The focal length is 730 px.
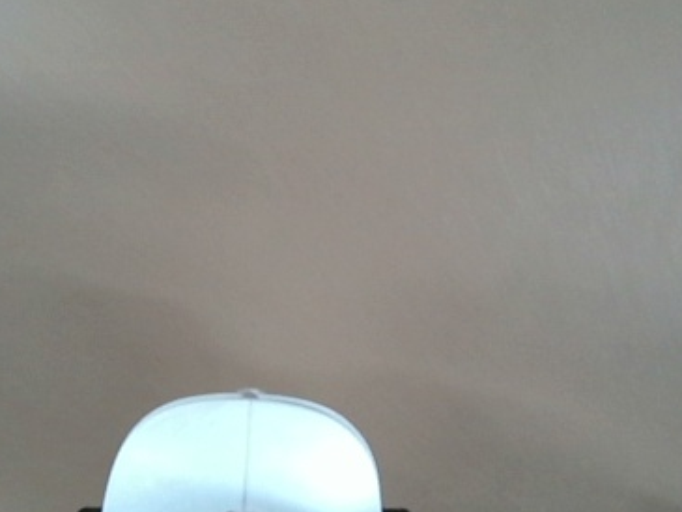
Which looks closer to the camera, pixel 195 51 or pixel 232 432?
pixel 232 432

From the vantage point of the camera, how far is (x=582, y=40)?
0.759ft

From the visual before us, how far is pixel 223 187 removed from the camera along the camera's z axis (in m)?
0.235

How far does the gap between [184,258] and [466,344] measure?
0.098m

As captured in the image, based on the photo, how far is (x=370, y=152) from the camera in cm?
23.4

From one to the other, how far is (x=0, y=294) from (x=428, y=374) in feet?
0.484

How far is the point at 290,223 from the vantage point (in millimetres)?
237

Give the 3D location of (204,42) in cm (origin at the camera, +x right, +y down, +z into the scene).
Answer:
(-4.3, -6.7, 23.0)

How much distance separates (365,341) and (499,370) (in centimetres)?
4.6

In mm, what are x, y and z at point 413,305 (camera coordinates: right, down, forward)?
(24, 17, 240)

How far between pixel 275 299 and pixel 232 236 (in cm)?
2.5

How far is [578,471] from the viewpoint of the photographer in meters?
0.248

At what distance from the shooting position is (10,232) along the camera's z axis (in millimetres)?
236

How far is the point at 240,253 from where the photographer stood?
0.238 metres

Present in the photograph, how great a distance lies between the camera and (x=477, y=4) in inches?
9.05

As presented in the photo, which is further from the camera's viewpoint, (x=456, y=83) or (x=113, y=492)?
(x=456, y=83)

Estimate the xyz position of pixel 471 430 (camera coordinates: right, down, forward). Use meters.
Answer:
(0.044, 0.059, 0.246)

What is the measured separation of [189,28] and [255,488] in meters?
0.151

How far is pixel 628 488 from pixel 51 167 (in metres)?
0.222

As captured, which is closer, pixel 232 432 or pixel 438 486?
pixel 232 432

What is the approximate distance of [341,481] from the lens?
0.466ft
